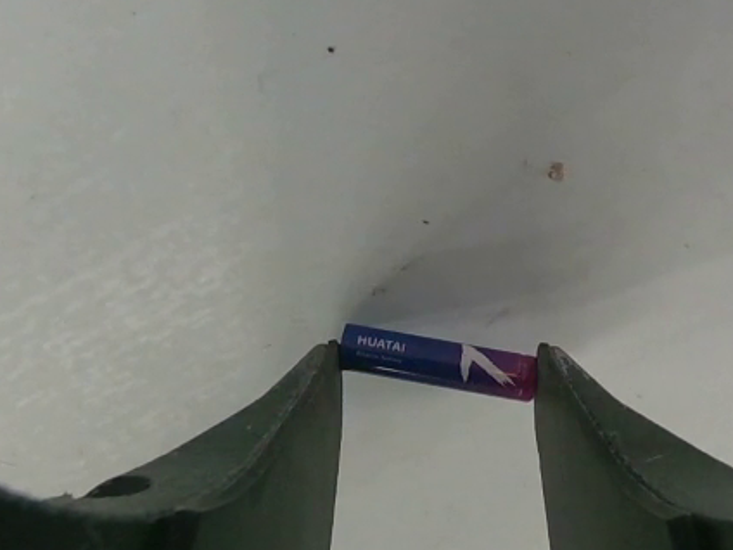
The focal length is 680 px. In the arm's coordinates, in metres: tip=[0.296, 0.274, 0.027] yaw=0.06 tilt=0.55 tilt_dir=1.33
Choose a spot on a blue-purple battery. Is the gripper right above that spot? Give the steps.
Blue-purple battery: at (424, 360)
Spot straight below the gripper: (439, 356)
Error right in the picture ≈ -0.004 m
Error up in the picture ≈ 0.003 m
Picture right, in the arm's axes = (cos(yaw), sin(yaw)) = (cos(0.06), sin(0.06)) = (0.998, 0.060)
Picture up, in the arm's axes = (-sin(yaw), cos(yaw)) = (-0.060, 0.998)
Move = error right · picture right + error up · picture up = -0.004 · (0.998, 0.060) + 0.003 · (-0.060, 0.998) = (-0.004, 0.003) m
Goal = tip + move = (0.296, 0.274) + (-0.004, 0.003) = (0.292, 0.277) m
Length of the move = √((-0.004)² + 0.003²) = 0.005 m
Lined up (within 0.02 m)? 0.005 < 0.02, so yes
